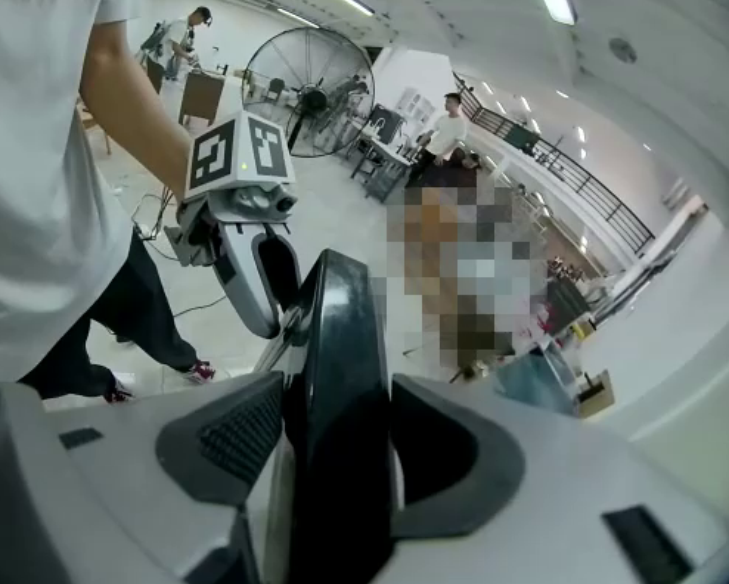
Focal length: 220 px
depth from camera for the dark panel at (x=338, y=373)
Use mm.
114 mm
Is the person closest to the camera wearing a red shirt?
No, that person's shirt is white.
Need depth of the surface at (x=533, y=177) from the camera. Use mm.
4924 mm
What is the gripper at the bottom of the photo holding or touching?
A glossy black object
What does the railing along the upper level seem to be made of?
Metal
